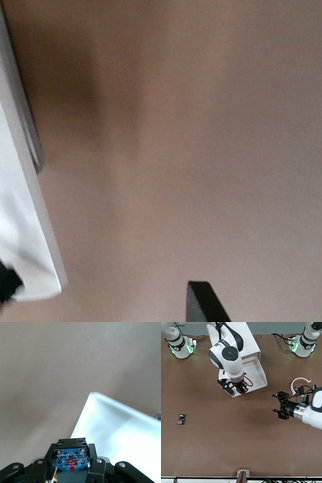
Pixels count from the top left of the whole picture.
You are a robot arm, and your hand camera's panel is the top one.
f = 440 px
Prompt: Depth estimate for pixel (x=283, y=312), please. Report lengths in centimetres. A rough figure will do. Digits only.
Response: 50

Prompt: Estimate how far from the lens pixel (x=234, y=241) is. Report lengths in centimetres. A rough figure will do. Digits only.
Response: 48

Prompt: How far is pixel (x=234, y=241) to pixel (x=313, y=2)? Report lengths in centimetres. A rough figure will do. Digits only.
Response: 26

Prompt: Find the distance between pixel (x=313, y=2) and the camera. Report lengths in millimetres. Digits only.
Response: 311

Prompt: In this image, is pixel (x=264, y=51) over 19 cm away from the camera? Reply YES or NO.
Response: YES

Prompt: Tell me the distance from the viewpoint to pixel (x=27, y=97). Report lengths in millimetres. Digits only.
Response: 550

